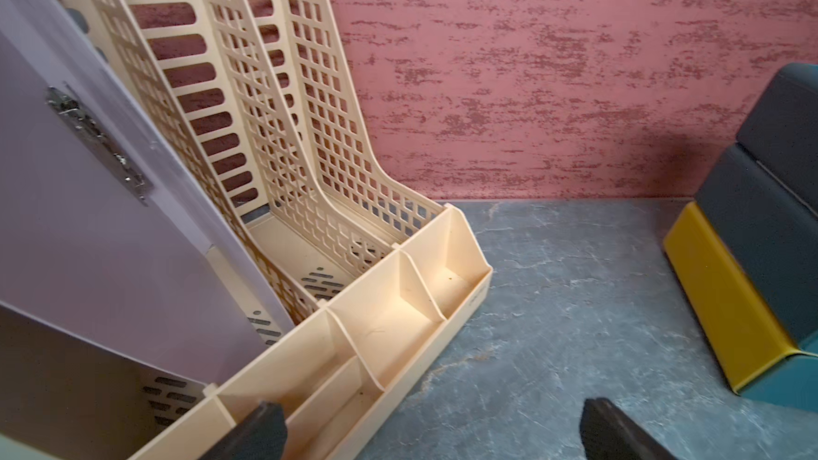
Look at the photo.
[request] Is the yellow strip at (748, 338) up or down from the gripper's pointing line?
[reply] Down.
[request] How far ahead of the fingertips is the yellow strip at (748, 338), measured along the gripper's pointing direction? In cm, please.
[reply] 15 cm.
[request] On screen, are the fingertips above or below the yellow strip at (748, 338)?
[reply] Below.
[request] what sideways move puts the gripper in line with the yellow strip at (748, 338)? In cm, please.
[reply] 29 cm right.
